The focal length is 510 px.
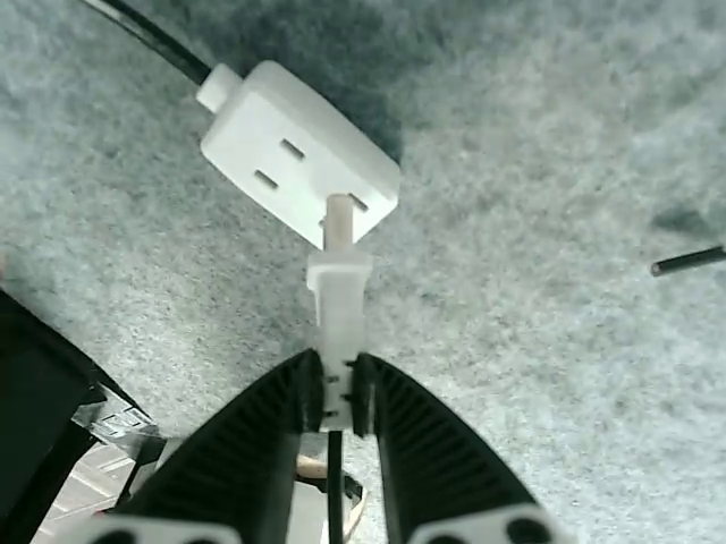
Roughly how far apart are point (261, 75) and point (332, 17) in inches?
0.89

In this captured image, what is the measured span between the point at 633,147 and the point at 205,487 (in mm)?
131

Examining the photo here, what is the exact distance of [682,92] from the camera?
0.421 ft

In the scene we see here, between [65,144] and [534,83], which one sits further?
[65,144]

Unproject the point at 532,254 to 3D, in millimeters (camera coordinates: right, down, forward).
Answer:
(50, -6, 163)

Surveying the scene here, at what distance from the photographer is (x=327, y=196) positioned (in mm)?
139

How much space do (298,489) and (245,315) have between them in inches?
4.35

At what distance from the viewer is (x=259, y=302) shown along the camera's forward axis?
187 mm

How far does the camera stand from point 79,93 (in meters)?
0.14

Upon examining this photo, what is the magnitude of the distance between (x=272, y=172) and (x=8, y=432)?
151 millimetres

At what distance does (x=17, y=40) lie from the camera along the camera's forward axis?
5.34 inches

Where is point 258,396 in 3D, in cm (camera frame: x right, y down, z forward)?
(-2.4, 2.6, 10.6)

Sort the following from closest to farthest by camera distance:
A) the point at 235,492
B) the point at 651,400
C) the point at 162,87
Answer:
the point at 235,492 < the point at 162,87 < the point at 651,400

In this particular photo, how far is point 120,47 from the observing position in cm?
13.5

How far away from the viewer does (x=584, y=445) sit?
22.3 cm

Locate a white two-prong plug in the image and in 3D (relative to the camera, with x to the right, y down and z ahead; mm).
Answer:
(338, 319), at (-9, 11, 124)

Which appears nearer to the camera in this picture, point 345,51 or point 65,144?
point 345,51

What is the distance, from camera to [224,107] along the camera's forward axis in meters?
0.13
